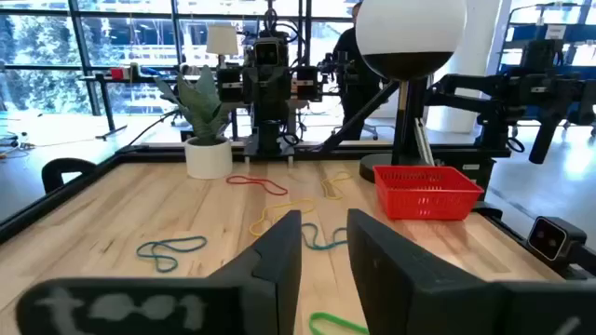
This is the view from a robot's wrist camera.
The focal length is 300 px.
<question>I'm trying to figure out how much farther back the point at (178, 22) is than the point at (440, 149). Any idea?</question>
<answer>2.722 meters</answer>
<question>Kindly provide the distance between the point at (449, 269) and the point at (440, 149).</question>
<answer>0.833 meters</answer>
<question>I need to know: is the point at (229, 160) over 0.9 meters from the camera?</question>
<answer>no</answer>
